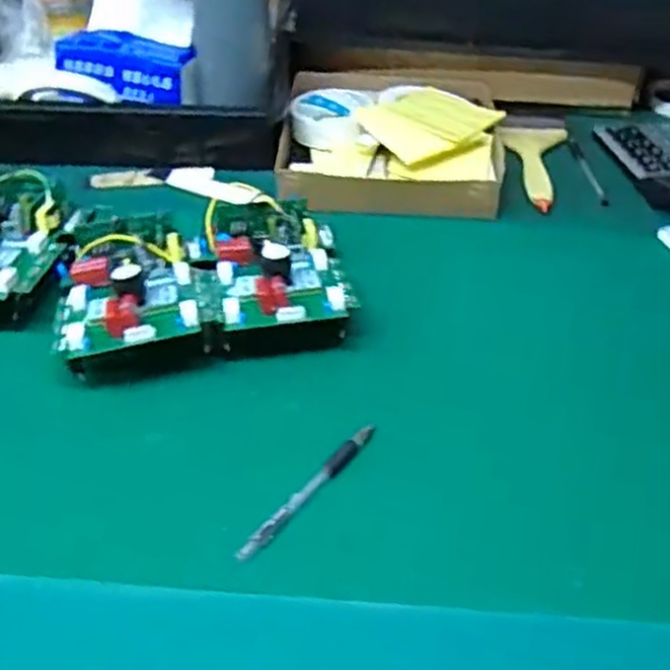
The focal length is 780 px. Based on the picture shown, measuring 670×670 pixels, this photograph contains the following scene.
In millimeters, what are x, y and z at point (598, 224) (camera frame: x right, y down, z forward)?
(257, -108, 741)

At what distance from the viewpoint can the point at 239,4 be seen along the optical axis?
2.456ft

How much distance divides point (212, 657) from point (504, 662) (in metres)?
0.19

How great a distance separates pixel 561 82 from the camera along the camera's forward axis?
0.88m

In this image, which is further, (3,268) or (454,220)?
(454,220)

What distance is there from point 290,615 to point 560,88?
2.164ft

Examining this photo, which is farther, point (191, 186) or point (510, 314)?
point (191, 186)

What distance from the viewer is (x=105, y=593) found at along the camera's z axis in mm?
522

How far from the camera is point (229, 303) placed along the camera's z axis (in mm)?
579

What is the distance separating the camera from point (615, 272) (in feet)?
2.26

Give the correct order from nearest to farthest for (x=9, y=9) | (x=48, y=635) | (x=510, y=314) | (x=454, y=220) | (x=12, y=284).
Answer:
(x=48, y=635) < (x=12, y=284) < (x=510, y=314) < (x=454, y=220) < (x=9, y=9)

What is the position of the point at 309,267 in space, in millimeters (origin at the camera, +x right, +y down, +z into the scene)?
(-21, -55, 637)

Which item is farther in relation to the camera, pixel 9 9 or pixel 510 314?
pixel 9 9

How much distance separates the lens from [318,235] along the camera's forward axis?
0.67 metres

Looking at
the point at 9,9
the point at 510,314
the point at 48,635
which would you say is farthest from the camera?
the point at 9,9

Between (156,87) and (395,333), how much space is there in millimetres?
367

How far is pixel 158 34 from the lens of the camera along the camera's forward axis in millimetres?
839

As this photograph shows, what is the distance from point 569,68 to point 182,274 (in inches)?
21.10

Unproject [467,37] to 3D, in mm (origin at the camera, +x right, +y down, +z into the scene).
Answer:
(149, -336, 856)

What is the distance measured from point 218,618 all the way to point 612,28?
29.11 inches

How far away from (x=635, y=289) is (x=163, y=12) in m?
0.56

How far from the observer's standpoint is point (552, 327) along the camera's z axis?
654 millimetres

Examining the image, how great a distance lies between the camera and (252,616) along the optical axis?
0.54 meters
